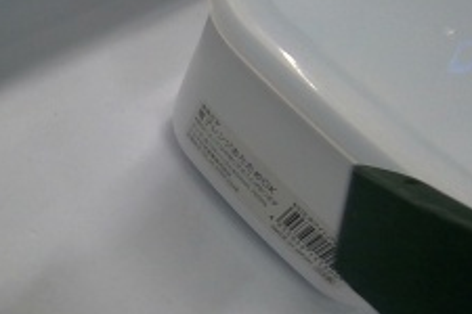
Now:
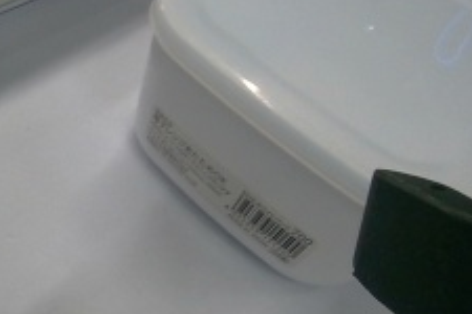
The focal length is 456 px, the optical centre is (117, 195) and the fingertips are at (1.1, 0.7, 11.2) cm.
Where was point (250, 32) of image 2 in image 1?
[315, 23]
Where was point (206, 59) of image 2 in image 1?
[270, 52]
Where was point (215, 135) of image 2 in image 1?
[268, 138]
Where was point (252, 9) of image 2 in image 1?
out of view
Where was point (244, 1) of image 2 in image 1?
out of view
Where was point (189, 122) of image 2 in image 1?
[239, 120]
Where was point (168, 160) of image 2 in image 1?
[209, 161]
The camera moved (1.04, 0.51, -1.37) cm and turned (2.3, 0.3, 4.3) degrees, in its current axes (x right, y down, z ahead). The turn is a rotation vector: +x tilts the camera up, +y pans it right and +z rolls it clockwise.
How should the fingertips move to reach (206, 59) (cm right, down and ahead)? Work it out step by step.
In image 1: (270, 52)
Lens distortion: small
With the camera's turn undone = (270, 52) rotated by (-2.3, -0.3, -4.3) degrees = (255, 61)
Disparity in x = 255 - 206 = 49 px
Pixels from centre = 255 - 117 = 138 px
Depth = (focal length * move right - pixels from centre * move ahead) / disparity = (456 * 1.04 - 138 * (-1.37)) / 49 = (474.24 - (-189.06)) / 49 = 663.3 / 49 = 13.5 cm
Right of the camera = (x - centre x) * depth / focal length = (206 - 117) * 13.5 / 456 = 2.6 cm
Down from the camera = (y - centre y) * depth / focal length = (59 - 195) * 13.5 / 456 = -4.0 cm
Offset = (right, down, depth) - fingertips = (2.6, -4.0, 13.5) - (1.1, 0.7, 11.2) = (1.5, -4.7, 2.3) cm
Between the fingers? no
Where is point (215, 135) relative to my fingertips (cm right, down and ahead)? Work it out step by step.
In image 1: (268, 138)
Lens distortion: small
With the camera's turn undone = (268, 138) rotated by (-2.3, -0.3, -4.3) degrees = (261, 146)
Disparity in x = 261 - 215 = 46 px
Pixels from centre = 261 - 117 = 144 px
Depth = (focal length * move right - pixels from centre * move ahead) / disparity = (456 * 1.04 - 144 * (-1.37)) / 46 = (474.24 - (-197.28)) / 46 = 671.52 / 46 = 14.6 cm
Right of the camera = (x - centre x) * depth / focal length = (215 - 117) * 14.6 / 456 = 3.1 cm
Down from the camera = (y - centre y) * depth / focal length = (135 - 195) * 14.6 / 456 = -1.9 cm
Offset = (right, down, depth) - fingertips = (3.1, -1.9, 14.6) - (1.1, 0.7, 11.2) = (2.0, -2.6, 3.4) cm
Between the fingers? no
